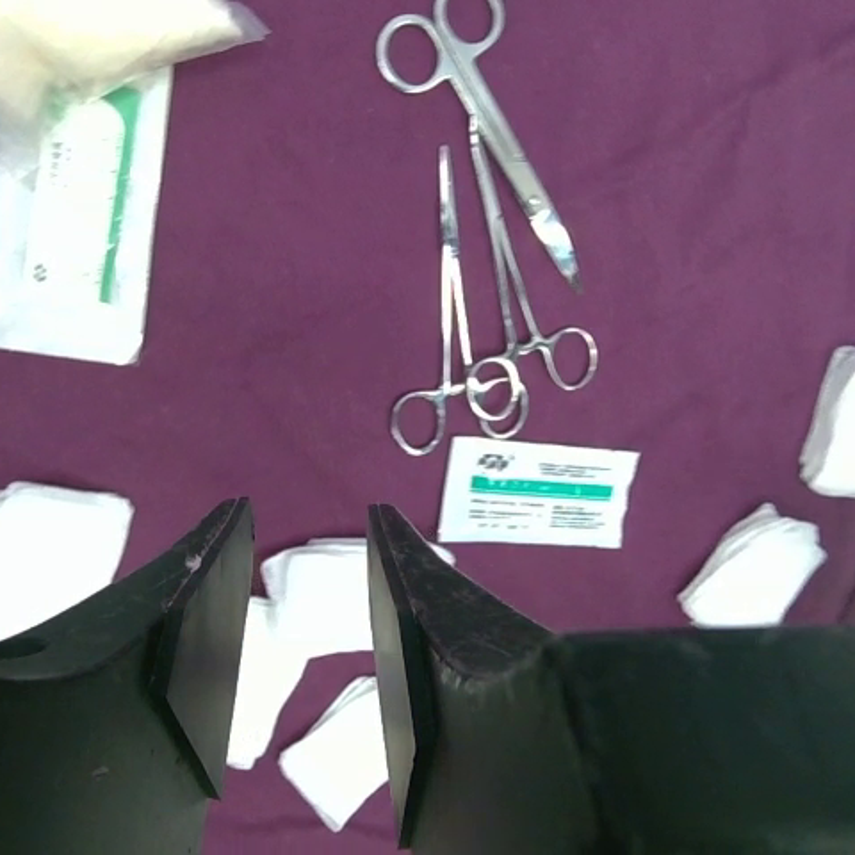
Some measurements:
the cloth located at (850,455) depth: 33.4 centimeters
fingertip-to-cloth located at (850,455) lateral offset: right by 25.6 centimeters
